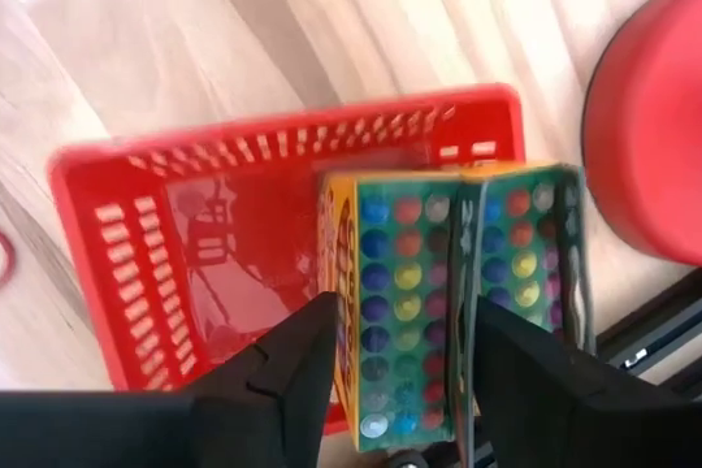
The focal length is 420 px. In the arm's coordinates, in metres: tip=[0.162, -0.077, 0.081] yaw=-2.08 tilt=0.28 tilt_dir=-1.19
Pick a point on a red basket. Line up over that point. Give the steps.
Red basket: at (189, 281)
Going straight down, the gripper lands at: (407, 307)
Offset right in the image ≈ -0.075 m
Offset up in the image ≈ -0.012 m, ignoring height (the point only appears above the landing spot because of the viewpoint)
Image right, in the arm's axes = (cos(yaw), sin(yaw)) = (cos(-2.08), sin(-2.08)) = (-0.487, -0.873)
Image up, in the arm's axes = (-sin(yaw), cos(yaw)) = (0.873, -0.487)
Move = offset right * image right + offset up * image up = -0.075 * (-0.487, -0.873) + (-0.012) * (0.873, -0.487) = (0.026, 0.071) m
Goal = tip + move = (0.162, -0.077) + (0.026, 0.071) = (0.188, -0.006) m
Distance to move = sqrt(0.026^2 + 0.071^2) = 0.076 m
Already lined up (within 0.02 m)? 0.076 >= 0.02, so no
